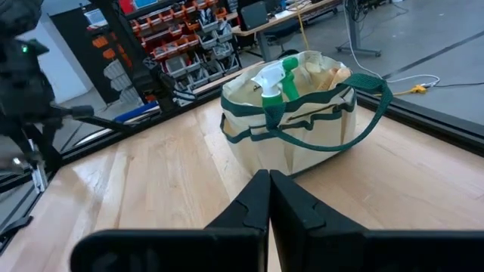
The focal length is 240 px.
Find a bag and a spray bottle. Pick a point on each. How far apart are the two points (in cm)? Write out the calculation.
Bag: pixel (284, 136), depth ≈ 27.4 cm
Spray bottle: pixel (274, 78), depth ≈ 32.7 cm
Offset across the image ≈ 7.8 cm
Depth offset = 32.7 - 27.4 = 5.3 cm
Straight-line distance = sqrt(offset across the image^2 + depth offset^2) = sqrt(7.8^2 + 5.3^2) = 9.4 cm
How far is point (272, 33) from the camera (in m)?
2.950
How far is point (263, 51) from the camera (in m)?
2.710
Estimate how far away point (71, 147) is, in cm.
75.9
